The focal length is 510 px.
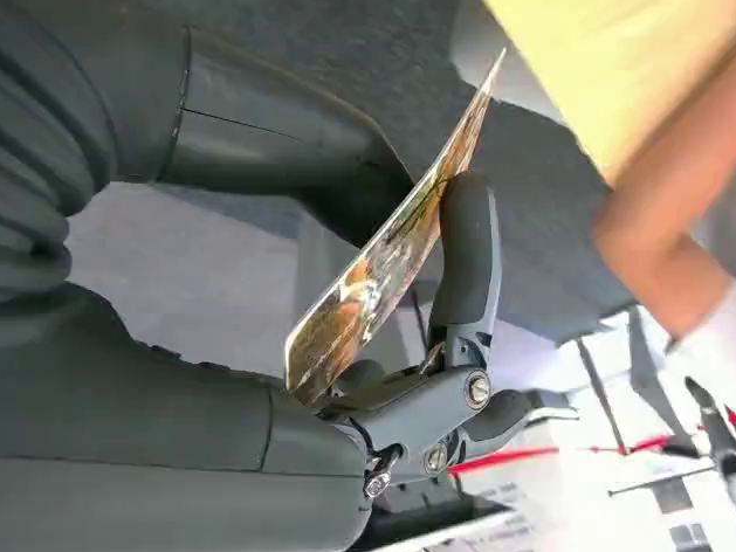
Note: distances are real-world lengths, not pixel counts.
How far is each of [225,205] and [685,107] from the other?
138.1cm

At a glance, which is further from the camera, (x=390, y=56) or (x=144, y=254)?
(x=144, y=254)

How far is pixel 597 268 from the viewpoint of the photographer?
2.60m

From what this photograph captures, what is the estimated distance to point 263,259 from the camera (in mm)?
1898

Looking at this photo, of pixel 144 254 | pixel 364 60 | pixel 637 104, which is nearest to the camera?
pixel 637 104

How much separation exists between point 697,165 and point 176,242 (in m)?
1.58

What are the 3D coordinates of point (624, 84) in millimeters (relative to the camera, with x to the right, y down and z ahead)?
(206, -154, 386)

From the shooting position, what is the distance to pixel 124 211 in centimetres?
154.3

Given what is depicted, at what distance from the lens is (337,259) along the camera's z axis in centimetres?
124.0

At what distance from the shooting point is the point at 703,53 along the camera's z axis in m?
0.37

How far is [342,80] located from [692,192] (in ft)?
3.22

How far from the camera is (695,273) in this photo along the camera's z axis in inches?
19.15

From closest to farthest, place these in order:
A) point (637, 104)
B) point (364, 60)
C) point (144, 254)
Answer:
1. point (637, 104)
2. point (364, 60)
3. point (144, 254)

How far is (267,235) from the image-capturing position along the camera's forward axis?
5.834 feet

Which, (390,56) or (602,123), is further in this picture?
(390,56)

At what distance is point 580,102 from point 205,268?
166.4cm

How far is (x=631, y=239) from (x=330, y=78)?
0.95 m

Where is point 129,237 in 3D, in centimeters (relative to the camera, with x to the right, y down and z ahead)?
(-73.5, -11.8, 165.2)

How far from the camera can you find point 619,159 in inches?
18.54

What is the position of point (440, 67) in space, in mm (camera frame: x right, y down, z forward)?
(187, -532, 1278)

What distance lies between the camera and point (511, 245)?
2.17 meters

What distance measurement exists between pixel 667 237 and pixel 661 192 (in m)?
0.05
